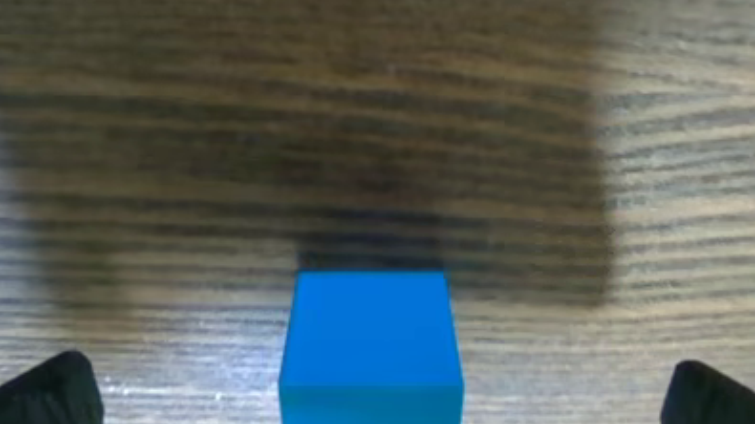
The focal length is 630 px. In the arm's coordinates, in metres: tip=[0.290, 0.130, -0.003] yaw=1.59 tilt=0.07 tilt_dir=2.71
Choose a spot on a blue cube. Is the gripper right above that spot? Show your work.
Blue cube: pixel (371, 375)
Where the gripper would land: (381, 393)
Gap right in the image ≈ -0.002 m
Gap up in the image ≈ 0.011 m
Image right, in the arm's axes = (cos(yaw), sin(yaw)) = (cos(1.59), sin(1.59)) = (-0.019, 1.000)
Image up, in the arm's axes = (-sin(yaw), cos(yaw)) = (-1.000, -0.019)
Move = gap right × image right + gap up × image up = -0.002 × (-0.019, 1.000) + 0.011 × (-1.000, -0.019) = (-0.011, -0.002) m
Target = tip + move = (0.290, 0.130) + (-0.011, -0.002) = (0.279, 0.128) m
Distance to move = √((-0.011)² + (-0.002)²) = 0.011 m
Lined up (within 0.02 m)? 0.011 < 0.02, so yes
